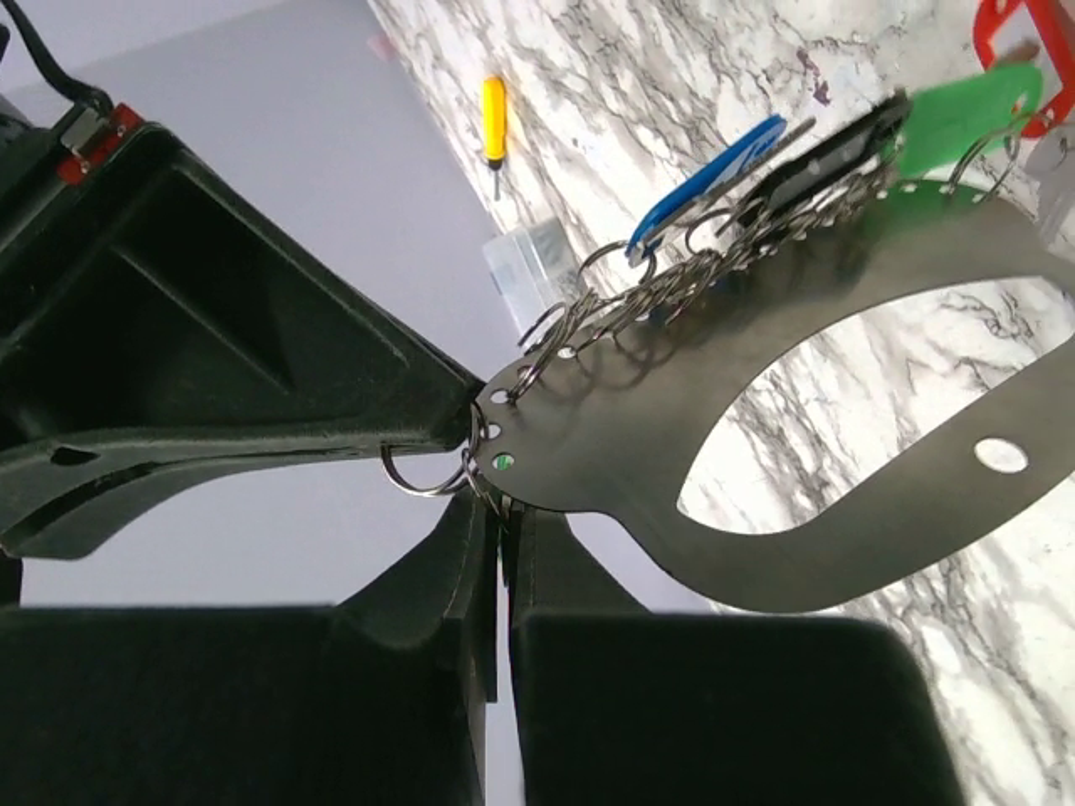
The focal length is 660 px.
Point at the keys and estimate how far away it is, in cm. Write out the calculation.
Location: (959, 118)
Edges: (953, 82), (977, 140)
Span in pixels = √((977 − 953)² + (140 − 82)²) = 63 px
Actual span ≈ 1.8 cm
Depth = focal length × actual span ÷ span in pixels = 660 × 1.8 ÷ 63 = 18.9 cm
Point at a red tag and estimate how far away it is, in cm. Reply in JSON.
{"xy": [991, 32], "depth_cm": 19.5}
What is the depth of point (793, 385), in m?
0.375
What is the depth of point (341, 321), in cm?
13.3
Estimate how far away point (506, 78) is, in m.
0.536
